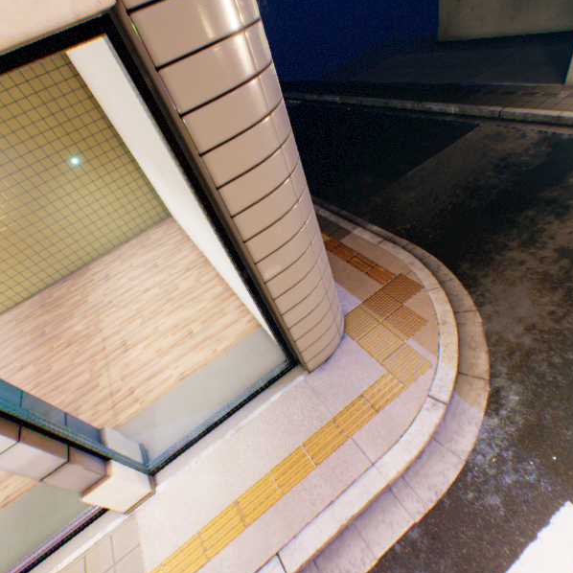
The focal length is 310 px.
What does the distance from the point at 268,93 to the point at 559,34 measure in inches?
585

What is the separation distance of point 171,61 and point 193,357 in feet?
14.9

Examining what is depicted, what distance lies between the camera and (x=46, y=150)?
7556mm

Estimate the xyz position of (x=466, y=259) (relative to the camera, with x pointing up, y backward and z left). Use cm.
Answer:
(48, -541, -321)

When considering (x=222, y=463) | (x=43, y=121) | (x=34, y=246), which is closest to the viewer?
(x=222, y=463)

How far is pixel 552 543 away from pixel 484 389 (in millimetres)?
1520

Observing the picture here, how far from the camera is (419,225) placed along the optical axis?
252 inches

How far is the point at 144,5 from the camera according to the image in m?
1.76

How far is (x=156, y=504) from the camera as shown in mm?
3948

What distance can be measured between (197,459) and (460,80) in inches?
533

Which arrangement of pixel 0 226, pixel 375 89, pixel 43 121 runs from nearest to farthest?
pixel 43 121
pixel 0 226
pixel 375 89

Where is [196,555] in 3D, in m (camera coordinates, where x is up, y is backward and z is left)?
(-3.00, -3.43, 1.00)

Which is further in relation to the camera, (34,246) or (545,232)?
(34,246)

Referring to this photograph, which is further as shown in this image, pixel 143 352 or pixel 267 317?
pixel 143 352

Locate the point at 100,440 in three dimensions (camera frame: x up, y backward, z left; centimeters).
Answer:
(-187, -376, 226)

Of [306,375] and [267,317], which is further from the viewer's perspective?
[306,375]

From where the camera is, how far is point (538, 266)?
4.86 metres

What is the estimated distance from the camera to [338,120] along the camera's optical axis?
471 inches

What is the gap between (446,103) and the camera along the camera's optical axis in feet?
31.4

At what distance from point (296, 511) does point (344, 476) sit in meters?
0.65

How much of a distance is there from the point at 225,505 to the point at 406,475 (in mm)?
2175

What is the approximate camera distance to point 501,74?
9870 mm

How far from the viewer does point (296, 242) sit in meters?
3.23
